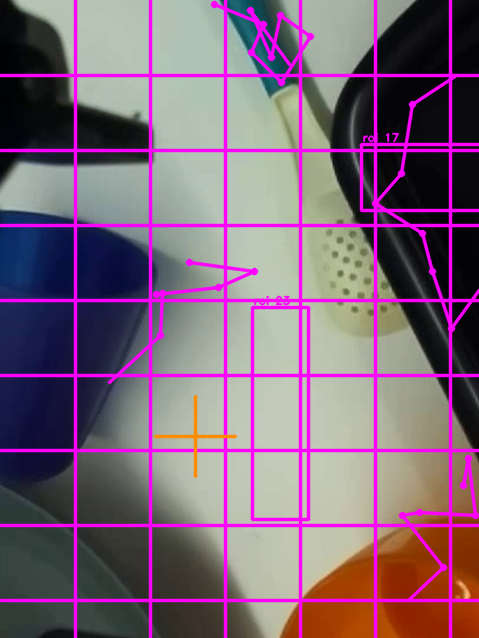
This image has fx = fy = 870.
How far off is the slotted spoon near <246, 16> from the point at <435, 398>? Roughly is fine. 0.15 m
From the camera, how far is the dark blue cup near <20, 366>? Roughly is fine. 0.28 m
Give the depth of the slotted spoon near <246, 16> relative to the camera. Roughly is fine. 0.30 m
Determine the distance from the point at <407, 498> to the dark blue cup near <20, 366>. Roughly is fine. 0.14 m
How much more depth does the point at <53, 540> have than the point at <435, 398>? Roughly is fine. 0.05 m
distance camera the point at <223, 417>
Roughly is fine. 0.33 m
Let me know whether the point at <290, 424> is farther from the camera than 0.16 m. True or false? true
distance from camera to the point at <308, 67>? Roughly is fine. 0.31 m
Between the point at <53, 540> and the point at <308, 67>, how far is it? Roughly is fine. 0.20 m
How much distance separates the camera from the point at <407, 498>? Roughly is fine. 0.31 m
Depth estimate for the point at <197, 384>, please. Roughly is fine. 0.33 m
